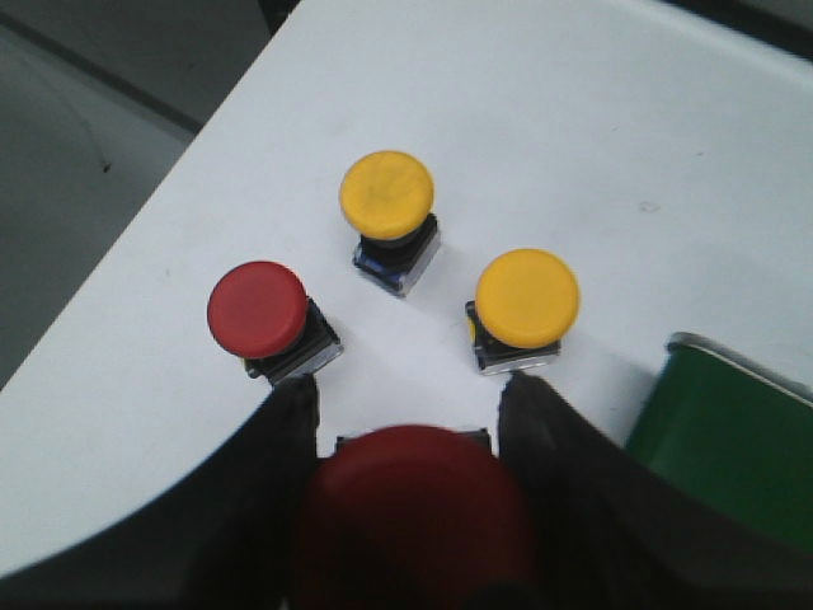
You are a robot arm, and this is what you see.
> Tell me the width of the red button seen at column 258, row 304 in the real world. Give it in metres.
Roughly 0.038 m
